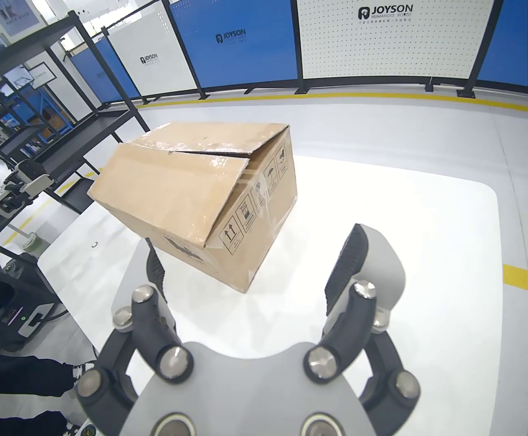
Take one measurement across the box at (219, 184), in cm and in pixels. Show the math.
Actual span: about 34.1 cm
Endpoints: (136, 139), (284, 219)
Apparent span = sqrt((284 - 136)^2 + (219 - 139)^2) = 168 px
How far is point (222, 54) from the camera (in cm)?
232.5
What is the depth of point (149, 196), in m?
0.286
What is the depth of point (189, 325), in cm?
33.0
